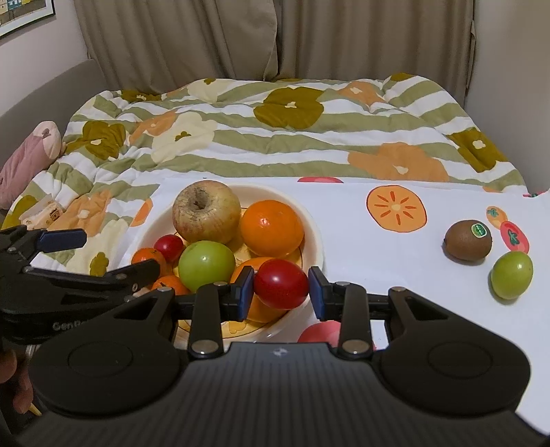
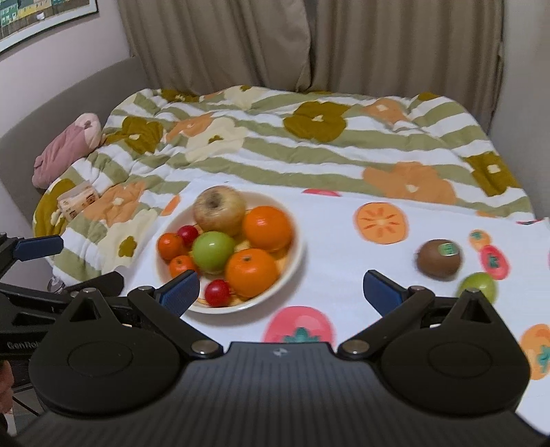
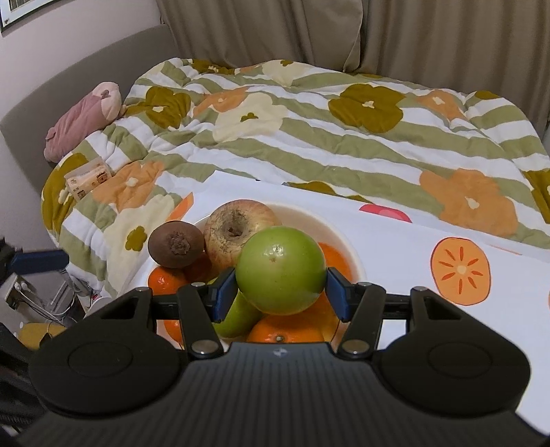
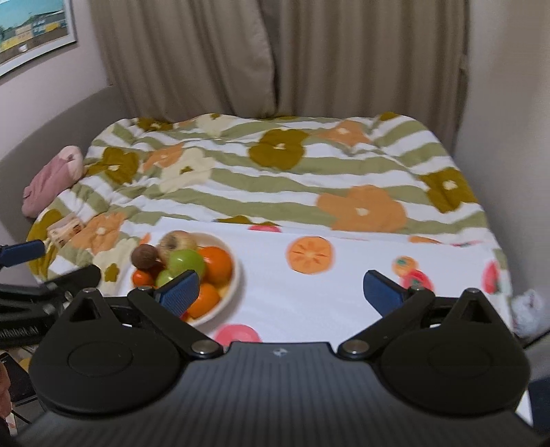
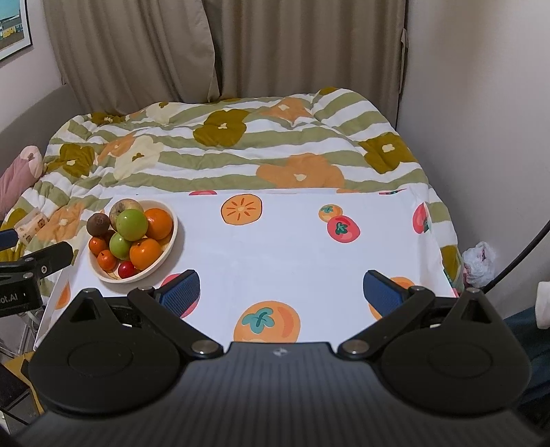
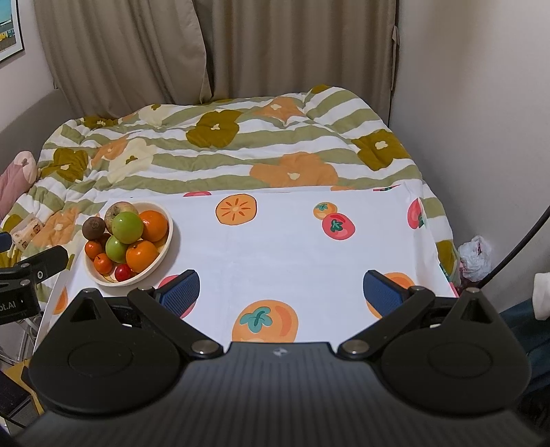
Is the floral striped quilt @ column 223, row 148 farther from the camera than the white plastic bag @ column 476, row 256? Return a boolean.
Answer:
true
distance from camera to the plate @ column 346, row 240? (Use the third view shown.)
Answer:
approx. 0.228 metres
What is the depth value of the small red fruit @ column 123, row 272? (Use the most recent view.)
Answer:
approx. 0.364 metres
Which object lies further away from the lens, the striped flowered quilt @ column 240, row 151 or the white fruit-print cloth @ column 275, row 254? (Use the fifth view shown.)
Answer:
the striped flowered quilt
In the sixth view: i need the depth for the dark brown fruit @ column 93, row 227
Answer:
approx. 0.375 metres
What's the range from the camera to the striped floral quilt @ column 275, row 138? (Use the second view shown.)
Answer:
approx. 0.909 metres
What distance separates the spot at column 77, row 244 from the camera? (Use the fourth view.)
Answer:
approx. 0.727 metres
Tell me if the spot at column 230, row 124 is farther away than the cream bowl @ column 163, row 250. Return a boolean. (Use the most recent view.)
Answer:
true
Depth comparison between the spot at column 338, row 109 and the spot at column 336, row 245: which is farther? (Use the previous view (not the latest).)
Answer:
the spot at column 338, row 109
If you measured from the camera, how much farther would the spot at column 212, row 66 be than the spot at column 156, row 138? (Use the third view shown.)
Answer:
approx. 0.407 metres
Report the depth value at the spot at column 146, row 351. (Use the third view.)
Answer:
approx. 0.051 metres
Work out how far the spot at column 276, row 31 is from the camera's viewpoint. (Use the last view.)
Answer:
approx. 1.114 metres
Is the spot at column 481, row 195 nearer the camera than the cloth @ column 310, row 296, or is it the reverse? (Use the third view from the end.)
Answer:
the cloth @ column 310, row 296
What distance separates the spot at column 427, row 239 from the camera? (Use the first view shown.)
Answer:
approx. 0.269 metres
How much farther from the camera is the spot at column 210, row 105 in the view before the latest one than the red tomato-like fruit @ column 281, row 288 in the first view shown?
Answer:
1.056 metres
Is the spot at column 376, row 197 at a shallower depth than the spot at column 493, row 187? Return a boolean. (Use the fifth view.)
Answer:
true
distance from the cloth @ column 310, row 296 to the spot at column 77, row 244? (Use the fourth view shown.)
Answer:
approx. 0.863 metres
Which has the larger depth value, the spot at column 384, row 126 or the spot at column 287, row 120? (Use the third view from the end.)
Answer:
the spot at column 287, row 120
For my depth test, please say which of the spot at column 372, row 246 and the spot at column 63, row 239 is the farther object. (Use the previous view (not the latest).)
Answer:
the spot at column 63, row 239
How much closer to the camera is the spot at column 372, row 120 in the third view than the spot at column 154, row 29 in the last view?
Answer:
0.262 metres
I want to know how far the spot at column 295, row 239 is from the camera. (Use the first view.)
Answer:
approx. 0.242 metres
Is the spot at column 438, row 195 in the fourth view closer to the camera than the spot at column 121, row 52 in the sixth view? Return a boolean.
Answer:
true
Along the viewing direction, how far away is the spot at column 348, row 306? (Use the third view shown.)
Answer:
approx. 0.097 metres
